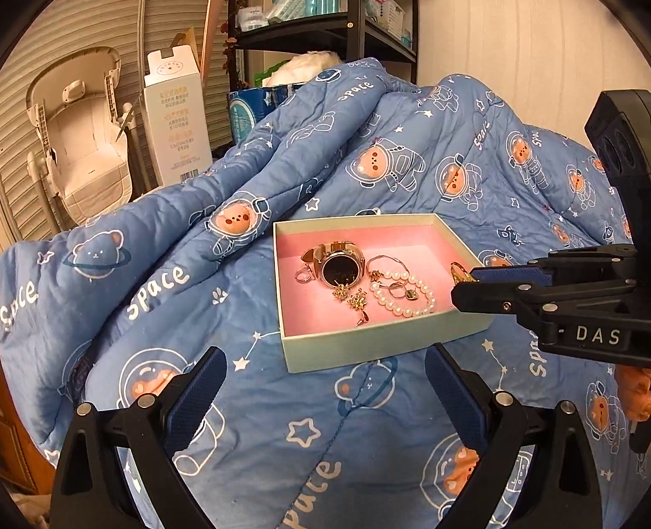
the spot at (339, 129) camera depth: 32.4 cm
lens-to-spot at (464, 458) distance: 12.4 cm
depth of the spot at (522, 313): 9.3 cm
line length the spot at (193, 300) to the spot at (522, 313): 25.0 cm
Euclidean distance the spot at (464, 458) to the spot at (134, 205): 36.2 cm
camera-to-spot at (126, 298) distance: 19.4 cm
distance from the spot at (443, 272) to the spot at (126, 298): 35.0 cm
